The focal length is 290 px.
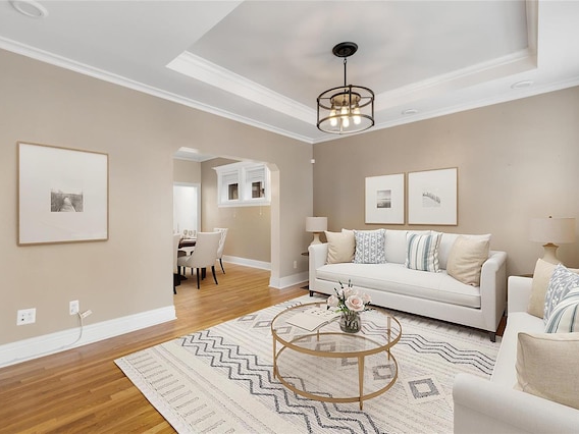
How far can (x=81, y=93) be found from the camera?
8.97 ft

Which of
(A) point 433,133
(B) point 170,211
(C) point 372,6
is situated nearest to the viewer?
(C) point 372,6

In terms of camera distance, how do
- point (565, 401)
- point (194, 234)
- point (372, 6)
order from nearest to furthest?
point (565, 401) < point (372, 6) < point (194, 234)

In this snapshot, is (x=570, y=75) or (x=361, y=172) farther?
(x=361, y=172)

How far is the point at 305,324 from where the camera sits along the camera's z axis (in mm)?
2304

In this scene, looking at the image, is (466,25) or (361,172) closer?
(466,25)

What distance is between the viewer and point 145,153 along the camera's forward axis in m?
3.18

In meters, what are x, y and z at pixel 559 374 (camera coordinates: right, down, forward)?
(0.88, 0.51, 0.96)

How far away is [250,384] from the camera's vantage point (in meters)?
2.08

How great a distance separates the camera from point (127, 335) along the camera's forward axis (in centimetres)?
293

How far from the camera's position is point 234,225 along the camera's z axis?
7093 millimetres

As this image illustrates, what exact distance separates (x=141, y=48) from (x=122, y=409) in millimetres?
2771

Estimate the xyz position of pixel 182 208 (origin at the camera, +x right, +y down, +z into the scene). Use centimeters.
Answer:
(-297, -24, 797)

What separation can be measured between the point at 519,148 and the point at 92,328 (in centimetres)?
505

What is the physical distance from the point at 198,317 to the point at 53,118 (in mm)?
2488

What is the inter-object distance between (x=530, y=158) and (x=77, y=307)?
5.08 metres

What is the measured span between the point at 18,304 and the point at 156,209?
1.43 meters

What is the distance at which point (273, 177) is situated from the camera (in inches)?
194

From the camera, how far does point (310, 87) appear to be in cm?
364

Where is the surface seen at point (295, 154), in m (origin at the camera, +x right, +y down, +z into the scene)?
(0.10, -1.11, 5.14)

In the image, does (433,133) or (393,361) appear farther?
(433,133)

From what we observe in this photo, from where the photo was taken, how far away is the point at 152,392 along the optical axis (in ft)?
6.46

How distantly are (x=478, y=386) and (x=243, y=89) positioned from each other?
138 inches
